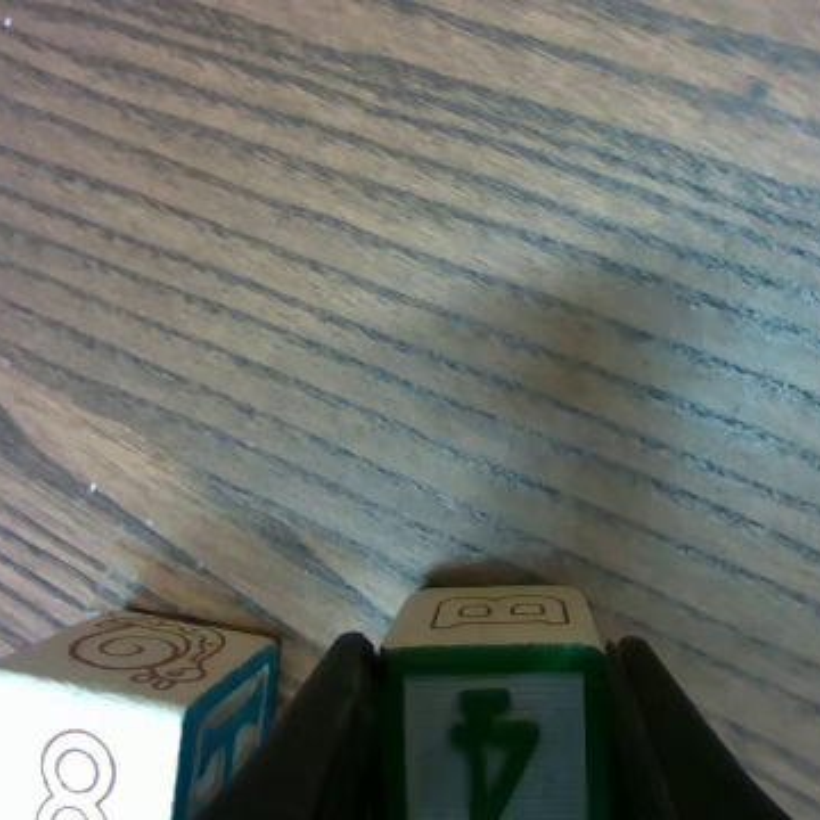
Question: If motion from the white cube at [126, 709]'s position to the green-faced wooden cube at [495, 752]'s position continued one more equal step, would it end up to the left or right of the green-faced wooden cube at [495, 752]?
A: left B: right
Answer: B

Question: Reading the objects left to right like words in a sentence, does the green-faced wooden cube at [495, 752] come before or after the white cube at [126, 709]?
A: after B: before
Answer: A

